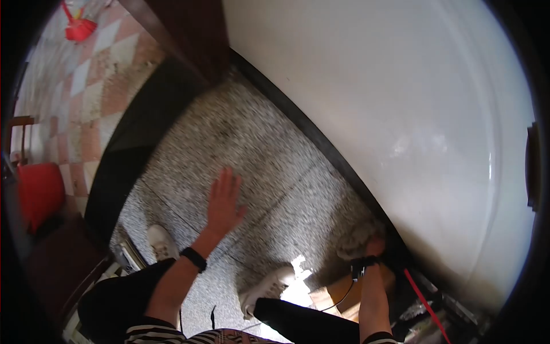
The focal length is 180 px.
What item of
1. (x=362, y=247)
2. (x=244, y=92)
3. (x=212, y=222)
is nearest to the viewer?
(x=212, y=222)

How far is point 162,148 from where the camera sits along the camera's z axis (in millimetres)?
410

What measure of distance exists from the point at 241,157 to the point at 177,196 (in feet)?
0.709

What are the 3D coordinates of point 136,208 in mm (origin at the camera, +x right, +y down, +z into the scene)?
(-429, 129, 426)

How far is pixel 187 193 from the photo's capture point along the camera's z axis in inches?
17.38

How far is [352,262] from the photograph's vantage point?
44.0 cm

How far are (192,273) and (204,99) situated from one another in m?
0.404

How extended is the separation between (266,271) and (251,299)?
11.2cm

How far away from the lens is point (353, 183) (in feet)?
1.614

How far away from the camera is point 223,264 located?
0.491 meters

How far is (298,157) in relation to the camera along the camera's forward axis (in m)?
0.458

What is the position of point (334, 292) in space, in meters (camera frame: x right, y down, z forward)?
(0.213, 0.421, 0.454)

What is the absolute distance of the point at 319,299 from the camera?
51.5cm

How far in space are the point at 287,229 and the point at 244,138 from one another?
281 millimetres

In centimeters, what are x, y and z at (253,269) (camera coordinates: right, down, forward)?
(-5.9, 33.4, 50.5)

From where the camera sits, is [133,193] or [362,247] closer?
[133,193]

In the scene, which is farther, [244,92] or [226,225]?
[244,92]

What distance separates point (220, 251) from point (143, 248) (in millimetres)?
302

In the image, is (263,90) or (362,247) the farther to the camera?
(362,247)

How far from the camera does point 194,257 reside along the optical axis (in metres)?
0.303

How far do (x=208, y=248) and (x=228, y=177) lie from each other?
181 mm

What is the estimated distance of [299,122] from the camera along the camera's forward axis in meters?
0.443

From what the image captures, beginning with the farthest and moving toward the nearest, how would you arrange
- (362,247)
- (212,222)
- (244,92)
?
(362,247) → (244,92) → (212,222)
